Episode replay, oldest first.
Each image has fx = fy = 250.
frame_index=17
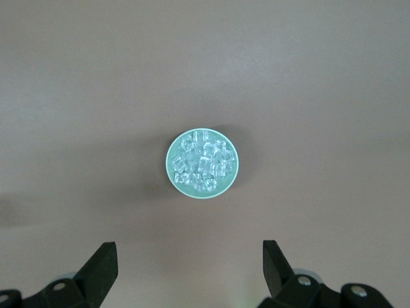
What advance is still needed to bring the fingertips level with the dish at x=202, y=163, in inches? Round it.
12 in

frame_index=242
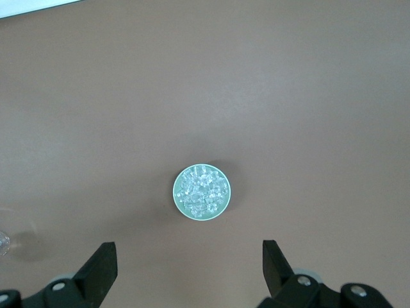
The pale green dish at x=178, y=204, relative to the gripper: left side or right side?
left

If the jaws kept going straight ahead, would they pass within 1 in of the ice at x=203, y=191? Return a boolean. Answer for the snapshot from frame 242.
false

